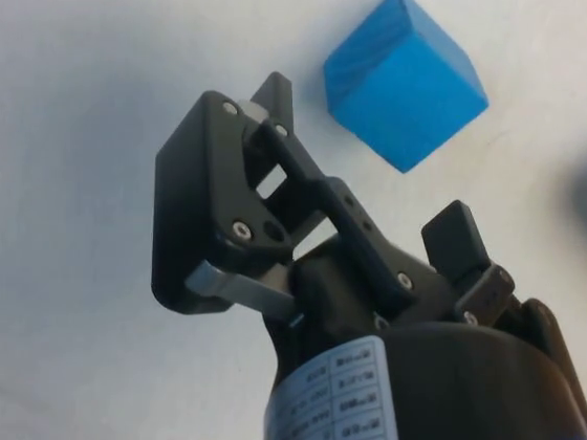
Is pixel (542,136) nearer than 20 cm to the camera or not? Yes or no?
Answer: no
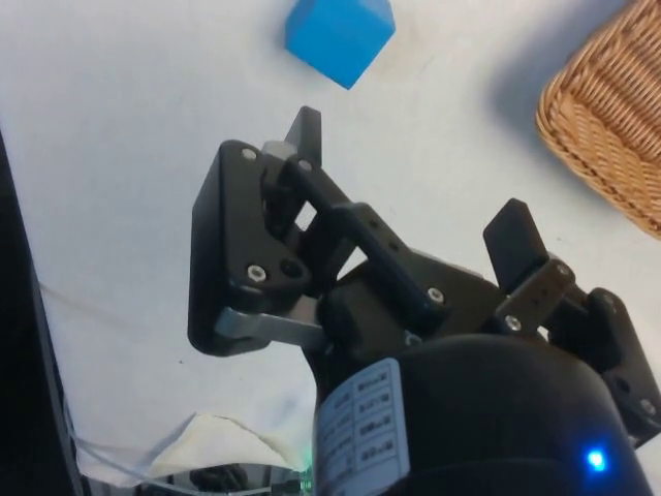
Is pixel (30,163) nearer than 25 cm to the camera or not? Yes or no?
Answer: no
